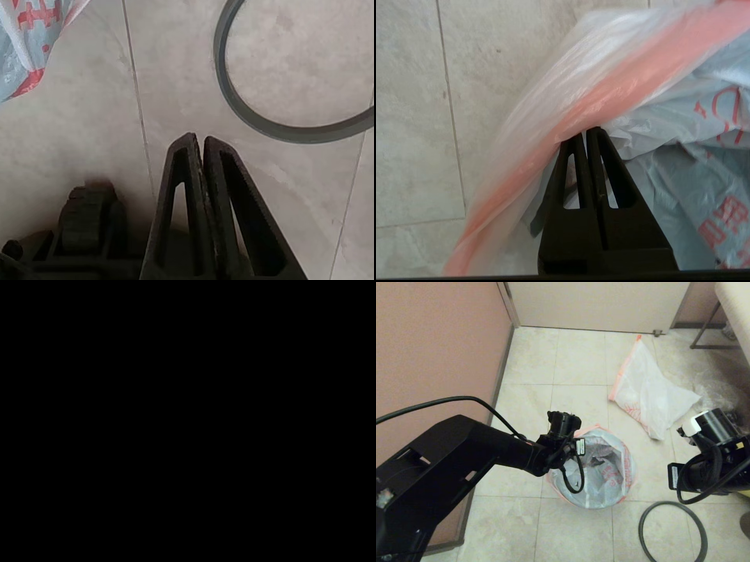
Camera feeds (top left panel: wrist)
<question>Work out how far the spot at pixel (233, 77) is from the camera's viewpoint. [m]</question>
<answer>0.527m.</answer>
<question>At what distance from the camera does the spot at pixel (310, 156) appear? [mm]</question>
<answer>593mm.</answer>
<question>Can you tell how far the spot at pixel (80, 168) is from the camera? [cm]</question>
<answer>61.6cm.</answer>
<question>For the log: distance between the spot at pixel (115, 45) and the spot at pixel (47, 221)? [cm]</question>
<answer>34.7cm.</answer>
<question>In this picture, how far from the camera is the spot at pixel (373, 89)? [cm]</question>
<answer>53.0cm.</answer>
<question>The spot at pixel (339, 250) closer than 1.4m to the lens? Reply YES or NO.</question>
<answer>YES.</answer>
